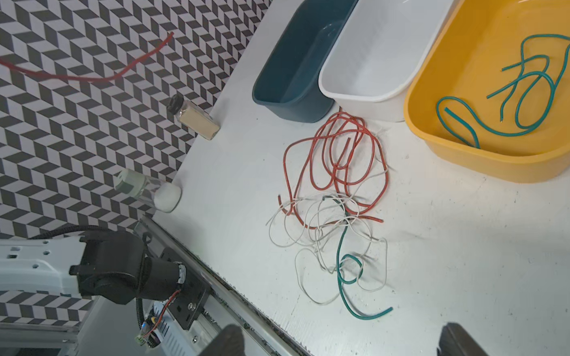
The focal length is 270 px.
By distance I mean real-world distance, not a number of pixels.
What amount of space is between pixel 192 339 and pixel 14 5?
2.194 feet

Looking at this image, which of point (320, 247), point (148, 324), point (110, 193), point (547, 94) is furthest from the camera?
point (110, 193)

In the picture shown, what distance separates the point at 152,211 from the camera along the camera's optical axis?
804 mm

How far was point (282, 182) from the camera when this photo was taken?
48.8 centimetres

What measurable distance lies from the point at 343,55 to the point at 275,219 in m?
0.28

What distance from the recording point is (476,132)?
0.910 feet

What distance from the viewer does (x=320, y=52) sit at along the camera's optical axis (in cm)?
58.6

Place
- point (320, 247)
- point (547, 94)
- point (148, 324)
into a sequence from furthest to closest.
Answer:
point (148, 324) > point (320, 247) > point (547, 94)

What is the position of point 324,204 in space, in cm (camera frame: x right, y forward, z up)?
(6.2, 40.0, -3.8)

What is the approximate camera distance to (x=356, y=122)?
1.337ft

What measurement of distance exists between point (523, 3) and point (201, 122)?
0.64 metres

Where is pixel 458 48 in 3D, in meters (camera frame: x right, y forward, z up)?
(0.209, 0.299, 0.146)

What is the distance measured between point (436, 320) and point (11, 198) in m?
0.80

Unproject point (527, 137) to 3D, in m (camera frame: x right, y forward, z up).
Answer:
(0.243, 0.238, 0.039)

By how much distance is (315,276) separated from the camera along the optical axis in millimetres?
358

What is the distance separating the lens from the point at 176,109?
0.68 meters

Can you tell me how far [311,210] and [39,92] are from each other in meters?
0.62

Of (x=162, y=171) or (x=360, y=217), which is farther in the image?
(x=162, y=171)

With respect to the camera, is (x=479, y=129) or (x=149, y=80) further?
(x=149, y=80)

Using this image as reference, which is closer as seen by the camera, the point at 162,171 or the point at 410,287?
the point at 410,287

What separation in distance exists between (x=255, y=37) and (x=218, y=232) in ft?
1.96

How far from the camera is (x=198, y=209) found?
65.7cm

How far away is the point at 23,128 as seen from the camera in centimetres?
64.2
